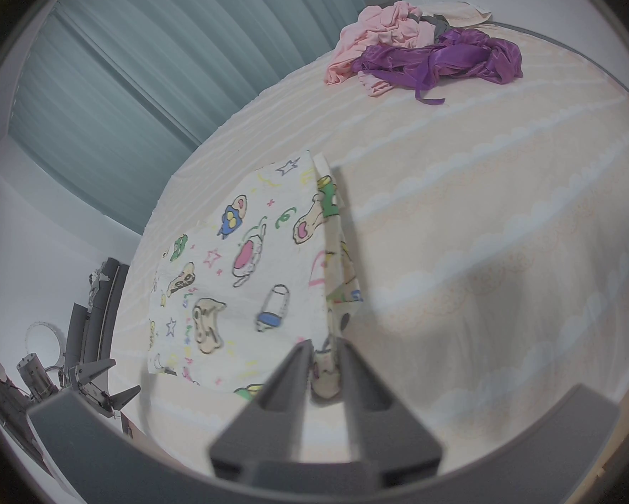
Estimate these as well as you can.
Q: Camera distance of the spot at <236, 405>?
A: I'd estimate 12.8 centimeters.
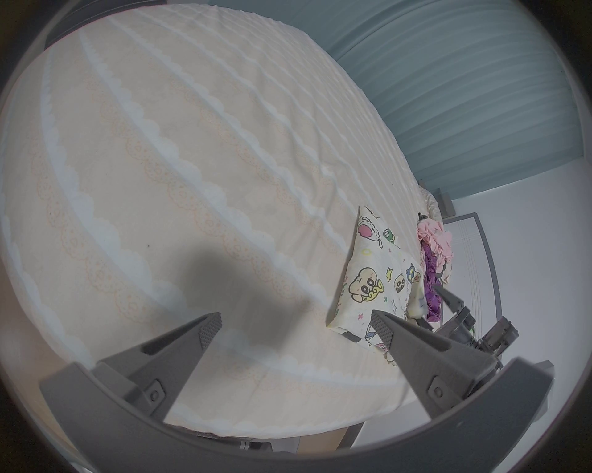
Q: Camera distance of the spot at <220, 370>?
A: I'd estimate 8.8 centimeters.
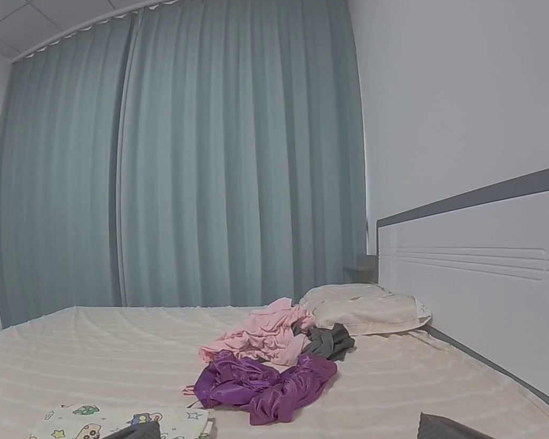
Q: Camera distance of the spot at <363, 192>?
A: I'd estimate 182.1 centimeters.
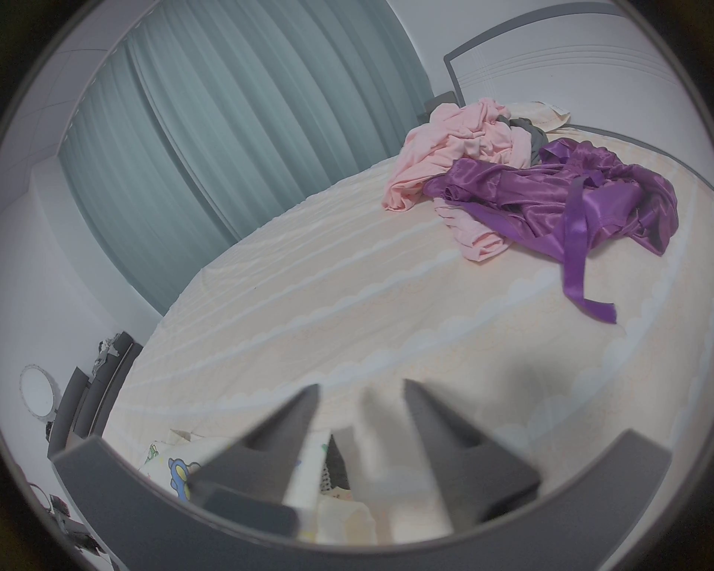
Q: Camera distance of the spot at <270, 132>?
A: I'd estimate 93.9 centimeters.
